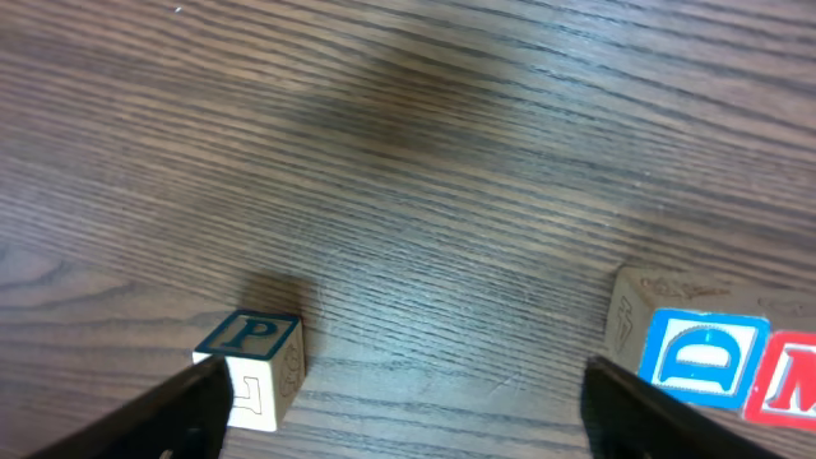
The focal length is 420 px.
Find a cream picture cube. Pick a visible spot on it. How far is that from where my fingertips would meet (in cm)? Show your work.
Where the fingertips would meet: pixel (403, 379), depth ~ 9.5 cm
Cream picture cube: pixel (256, 338), depth ~ 15.2 cm
Forward = object depth - fingertip depth = 15.2 - 9.5 = 5.7 cm
Right of the fingertips ~ -5.4 cm
Down from the fingertips ~ 0.6 cm
Distance = sqrt(forward**2 + right**2 + down**2) = sqrt(5.7**2 + (-5.4)**2 + 0.6**2) = 7.9 cm
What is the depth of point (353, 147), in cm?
14.3
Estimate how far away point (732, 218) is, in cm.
13.0
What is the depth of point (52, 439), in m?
0.214
